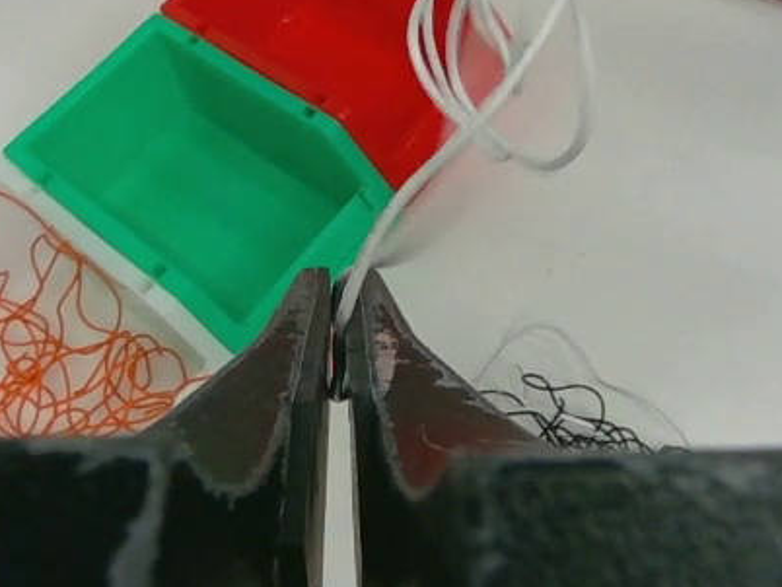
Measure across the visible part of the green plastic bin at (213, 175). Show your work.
Real size: about 11.9 cm
Edges: (130, 262), (280, 88)
Size in pixels = sqrt((280 - 130)^2 + (262 - 88)^2) = 230 px
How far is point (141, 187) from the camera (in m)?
0.519
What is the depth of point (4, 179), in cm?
44.2
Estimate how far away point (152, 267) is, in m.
0.403
